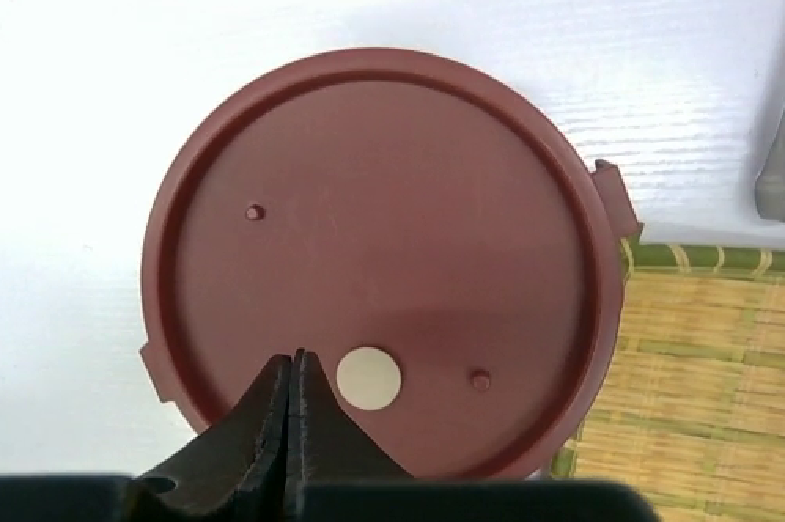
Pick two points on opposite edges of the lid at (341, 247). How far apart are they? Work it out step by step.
True size ~ 14.2 cm
Endpoints: (153, 207), (618, 307)
Size in the image = sqrt((618 - 153)**2 + (307 - 207)**2) = 476 px
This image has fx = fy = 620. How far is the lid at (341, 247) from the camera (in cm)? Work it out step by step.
Depth = focal length * true size / size in the image = 620 * 14.2 / 476 = 18.5 cm
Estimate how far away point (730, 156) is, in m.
0.247
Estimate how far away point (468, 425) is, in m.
0.196
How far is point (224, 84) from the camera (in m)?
0.285
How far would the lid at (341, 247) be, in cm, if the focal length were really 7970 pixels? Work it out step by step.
Depth = focal length * true size / size in the image = 7970 * 14.2 / 476 = 237.8 cm
